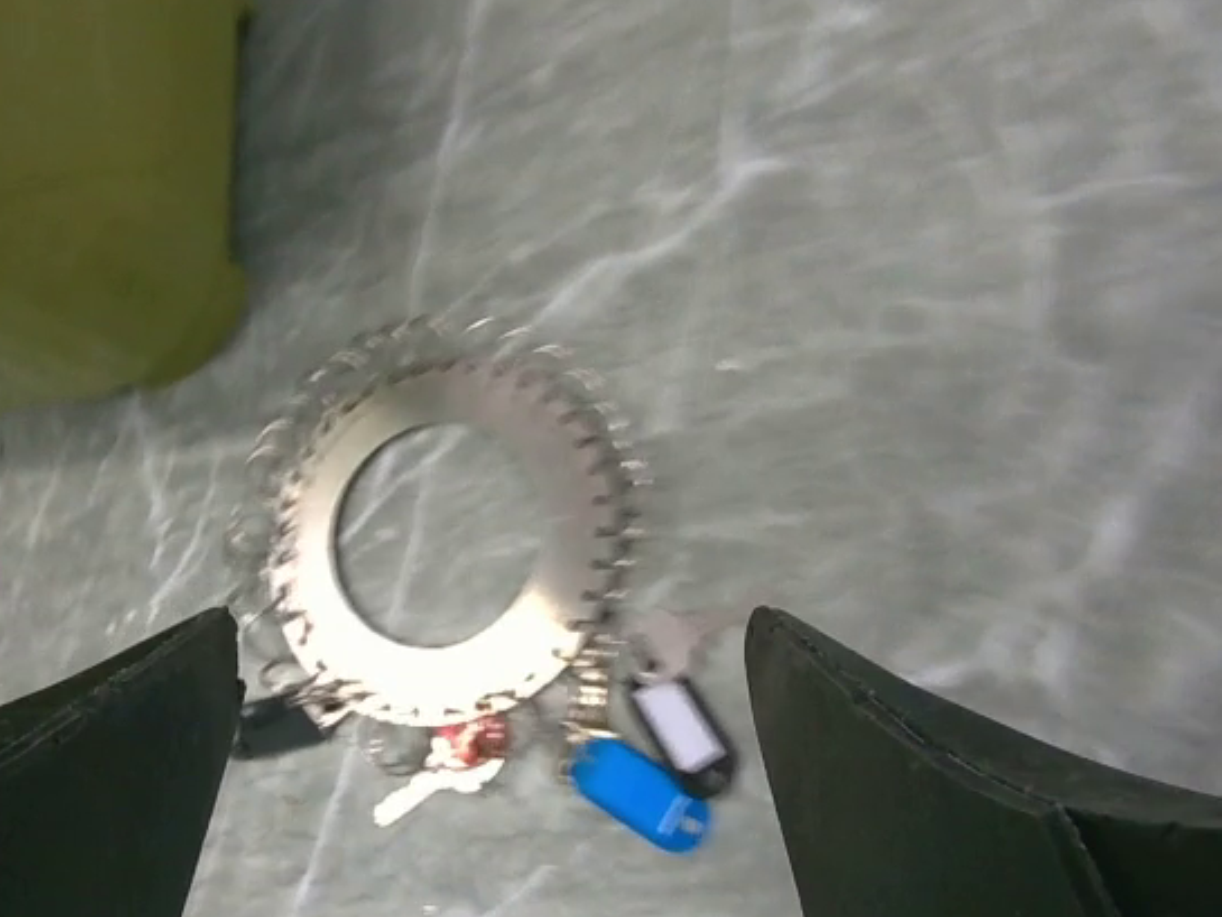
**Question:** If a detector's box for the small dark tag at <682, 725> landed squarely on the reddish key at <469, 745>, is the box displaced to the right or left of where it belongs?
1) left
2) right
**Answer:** 1) left

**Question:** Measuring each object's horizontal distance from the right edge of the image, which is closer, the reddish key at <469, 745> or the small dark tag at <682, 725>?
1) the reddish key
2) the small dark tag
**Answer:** 2) the small dark tag

